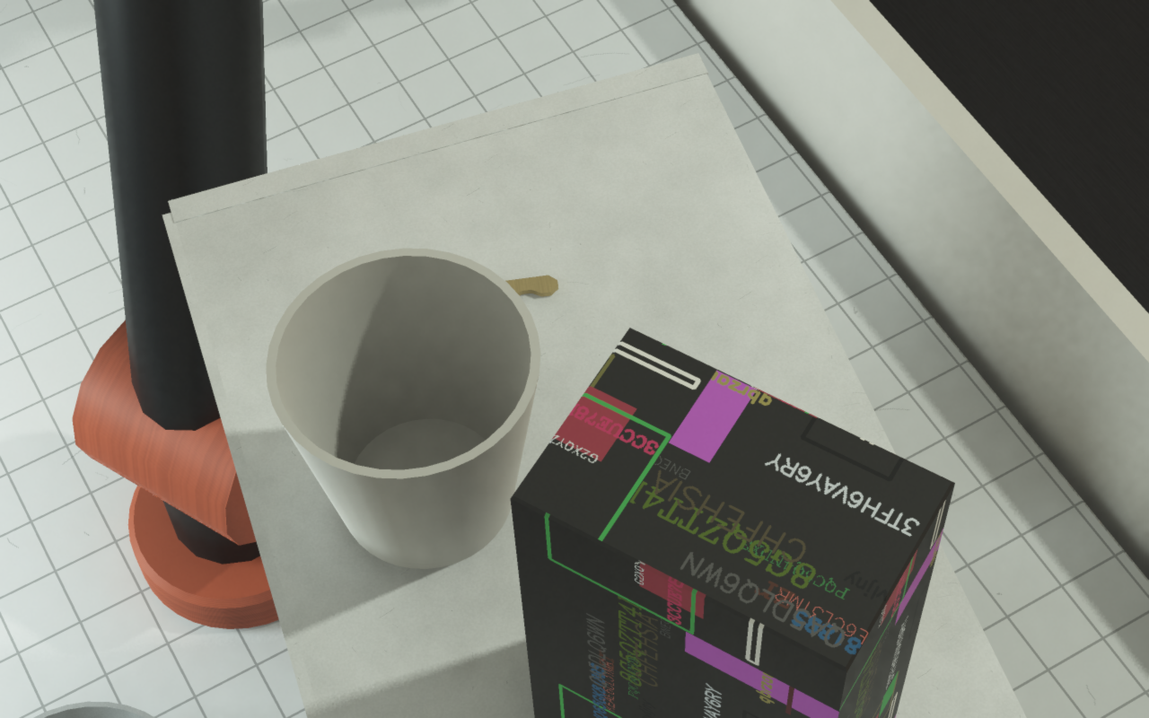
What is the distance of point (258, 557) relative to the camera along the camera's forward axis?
119.4 centimetres

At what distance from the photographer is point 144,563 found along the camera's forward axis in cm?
119.6

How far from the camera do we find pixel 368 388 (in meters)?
0.692

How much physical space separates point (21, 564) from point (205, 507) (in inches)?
8.02

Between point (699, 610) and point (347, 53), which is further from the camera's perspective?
point (347, 53)

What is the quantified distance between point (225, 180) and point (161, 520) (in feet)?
1.026

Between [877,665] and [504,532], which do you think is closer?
[877,665]

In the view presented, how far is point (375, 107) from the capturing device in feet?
4.664

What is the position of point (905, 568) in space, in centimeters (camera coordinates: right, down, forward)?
(8.0, 5.1, 49.9)

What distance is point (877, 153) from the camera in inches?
51.57

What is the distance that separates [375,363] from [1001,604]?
621 millimetres

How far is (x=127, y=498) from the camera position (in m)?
1.258

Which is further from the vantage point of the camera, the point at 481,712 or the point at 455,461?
the point at 481,712

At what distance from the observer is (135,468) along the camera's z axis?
1105 millimetres

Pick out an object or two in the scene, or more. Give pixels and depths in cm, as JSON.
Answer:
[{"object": "cup", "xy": [409, 398], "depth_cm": 70.4}]

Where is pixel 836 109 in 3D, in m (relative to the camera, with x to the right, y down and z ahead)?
(0.169, -0.162, 1.335)

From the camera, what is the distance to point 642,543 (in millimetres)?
504

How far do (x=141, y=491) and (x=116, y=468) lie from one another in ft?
0.345
